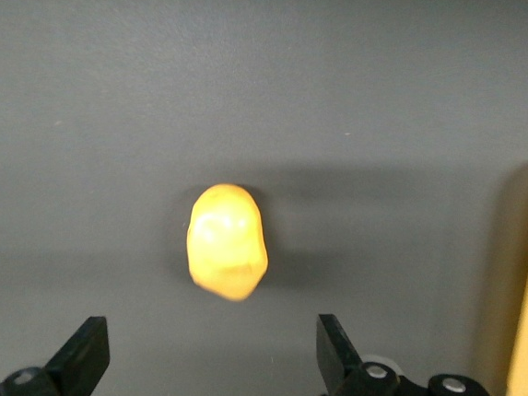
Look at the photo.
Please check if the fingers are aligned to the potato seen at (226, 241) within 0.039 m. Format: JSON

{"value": true}

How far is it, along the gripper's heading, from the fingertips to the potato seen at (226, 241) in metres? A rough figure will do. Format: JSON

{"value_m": 0.10}

